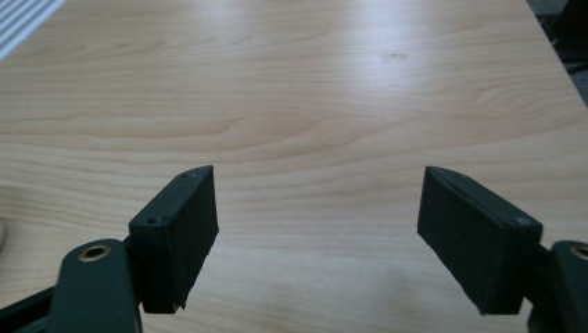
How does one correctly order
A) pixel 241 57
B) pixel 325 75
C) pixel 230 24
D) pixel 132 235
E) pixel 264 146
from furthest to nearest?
1. pixel 230 24
2. pixel 241 57
3. pixel 325 75
4. pixel 264 146
5. pixel 132 235

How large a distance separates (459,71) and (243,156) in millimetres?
148

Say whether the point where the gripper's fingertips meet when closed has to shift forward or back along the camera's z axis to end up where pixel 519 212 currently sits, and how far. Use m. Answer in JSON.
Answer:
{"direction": "back", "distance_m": 0.043}

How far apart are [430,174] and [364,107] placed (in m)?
0.102

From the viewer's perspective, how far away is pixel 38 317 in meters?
0.060

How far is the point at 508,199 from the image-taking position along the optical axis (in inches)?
5.53

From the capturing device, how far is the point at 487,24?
0.214m

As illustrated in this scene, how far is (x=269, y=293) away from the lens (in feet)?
0.434

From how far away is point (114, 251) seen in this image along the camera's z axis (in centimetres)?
6.5

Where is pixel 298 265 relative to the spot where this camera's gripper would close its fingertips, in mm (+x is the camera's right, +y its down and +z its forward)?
(-6, 37, 25)

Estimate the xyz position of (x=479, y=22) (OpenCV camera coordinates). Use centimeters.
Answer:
(13.5, -10.5, 21.6)

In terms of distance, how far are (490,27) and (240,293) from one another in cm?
23.9

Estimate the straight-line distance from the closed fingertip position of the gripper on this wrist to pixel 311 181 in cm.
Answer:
5.0

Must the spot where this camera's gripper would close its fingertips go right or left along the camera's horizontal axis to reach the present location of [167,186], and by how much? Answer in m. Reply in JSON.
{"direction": "left", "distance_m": 0.045}

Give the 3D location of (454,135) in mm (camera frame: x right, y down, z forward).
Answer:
(89, -18, 165)

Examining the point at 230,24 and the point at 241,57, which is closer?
the point at 241,57

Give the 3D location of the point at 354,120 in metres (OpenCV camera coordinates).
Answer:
(0.037, -0.029, 0.182)

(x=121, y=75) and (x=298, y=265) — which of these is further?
(x=121, y=75)

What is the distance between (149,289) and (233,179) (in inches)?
3.99

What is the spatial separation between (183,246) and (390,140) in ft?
0.427

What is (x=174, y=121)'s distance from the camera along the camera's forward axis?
0.205 meters

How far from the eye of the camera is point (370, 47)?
0.718ft

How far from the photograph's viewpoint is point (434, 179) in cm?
9.1

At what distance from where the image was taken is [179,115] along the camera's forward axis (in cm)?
20.7

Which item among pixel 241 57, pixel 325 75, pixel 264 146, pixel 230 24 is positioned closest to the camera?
pixel 264 146

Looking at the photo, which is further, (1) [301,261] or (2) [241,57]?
(2) [241,57]
